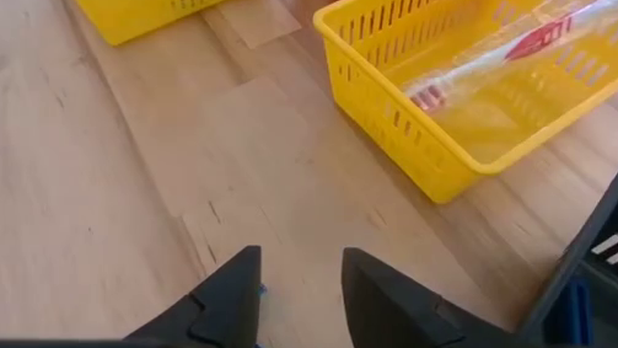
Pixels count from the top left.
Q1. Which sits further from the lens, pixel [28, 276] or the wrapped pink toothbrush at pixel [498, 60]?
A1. the wrapped pink toothbrush at pixel [498, 60]

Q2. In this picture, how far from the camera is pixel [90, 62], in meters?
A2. 0.256m

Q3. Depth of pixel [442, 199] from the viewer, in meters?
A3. 0.206m

